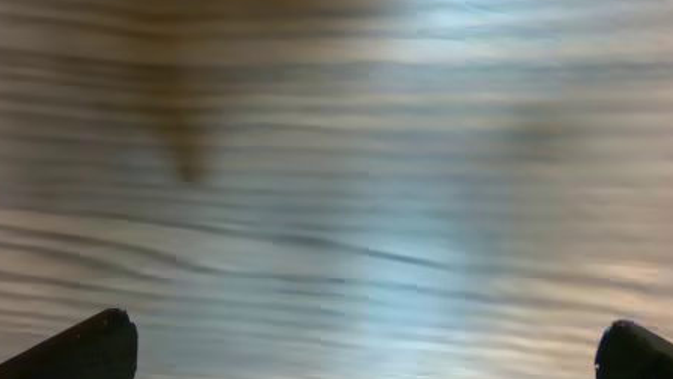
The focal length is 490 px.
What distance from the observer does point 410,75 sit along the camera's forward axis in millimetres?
107

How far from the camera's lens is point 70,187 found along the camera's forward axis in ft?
0.404

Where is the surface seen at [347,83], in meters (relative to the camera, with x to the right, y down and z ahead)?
(0.003, -0.024, 0.109)

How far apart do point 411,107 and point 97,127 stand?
7.2 centimetres

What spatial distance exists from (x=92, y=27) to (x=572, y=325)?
5.78 inches

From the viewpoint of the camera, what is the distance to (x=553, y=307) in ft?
0.453

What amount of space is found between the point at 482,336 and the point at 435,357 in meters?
0.015

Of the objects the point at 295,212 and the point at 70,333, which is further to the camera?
the point at 295,212

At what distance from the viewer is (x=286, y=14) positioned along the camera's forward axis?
0.102 metres

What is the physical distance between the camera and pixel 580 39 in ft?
0.336

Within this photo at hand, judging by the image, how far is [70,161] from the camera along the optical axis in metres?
0.120

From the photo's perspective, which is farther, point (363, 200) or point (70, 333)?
point (363, 200)

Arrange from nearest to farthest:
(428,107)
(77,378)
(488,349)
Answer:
(77,378) < (428,107) < (488,349)

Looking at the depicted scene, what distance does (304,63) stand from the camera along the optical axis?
0.107 meters

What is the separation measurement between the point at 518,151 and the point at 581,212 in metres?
0.026

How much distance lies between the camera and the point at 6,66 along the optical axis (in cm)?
10.9

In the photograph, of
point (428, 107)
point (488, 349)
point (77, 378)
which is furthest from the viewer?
point (488, 349)

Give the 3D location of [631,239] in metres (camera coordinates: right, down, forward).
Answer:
(0.079, 0.014, 0.126)

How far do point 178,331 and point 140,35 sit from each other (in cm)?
8.4

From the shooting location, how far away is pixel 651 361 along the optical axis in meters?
0.077

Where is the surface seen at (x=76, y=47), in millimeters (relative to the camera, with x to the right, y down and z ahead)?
(-56, -31, 107)
